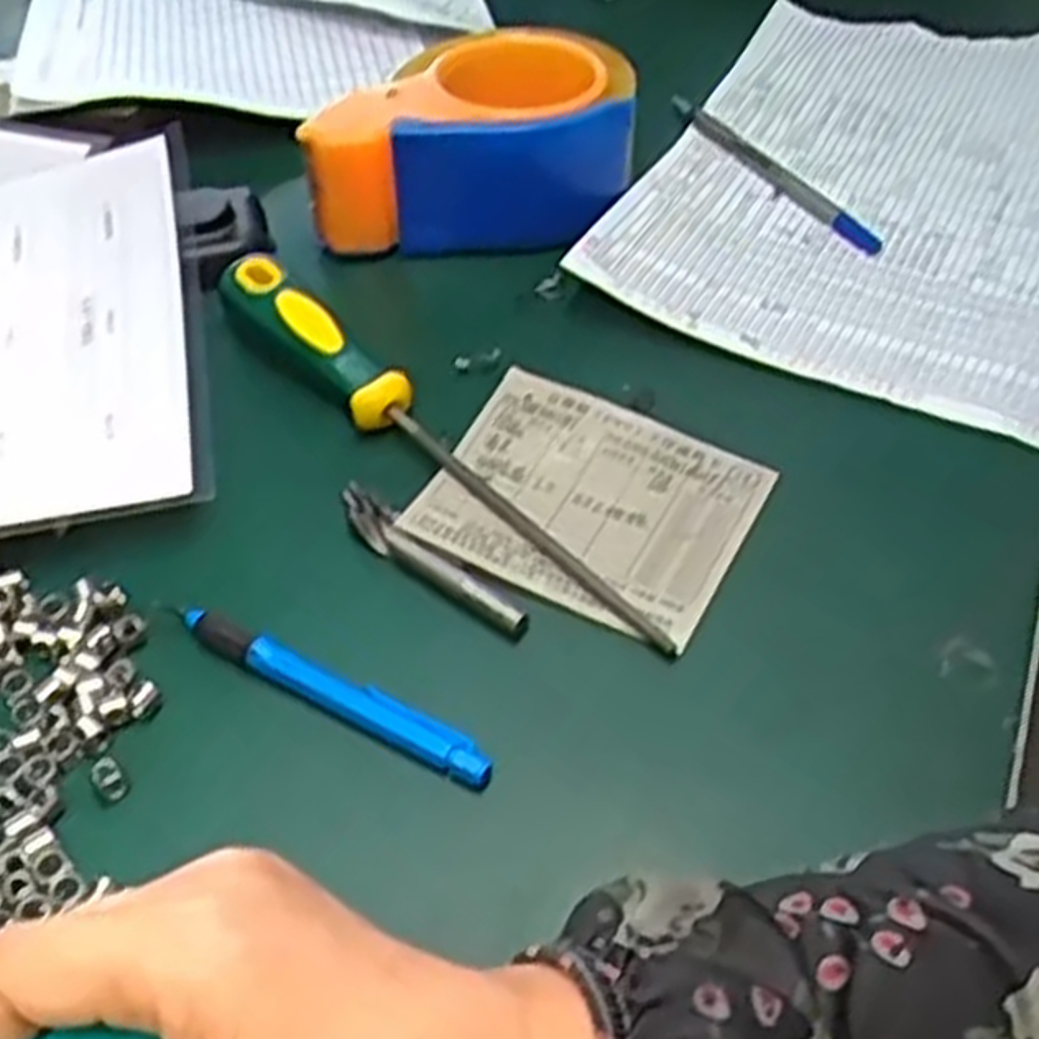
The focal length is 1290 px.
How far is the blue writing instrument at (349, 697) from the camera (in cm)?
40.9
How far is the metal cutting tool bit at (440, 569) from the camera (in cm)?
44.4
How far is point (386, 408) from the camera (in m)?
0.46
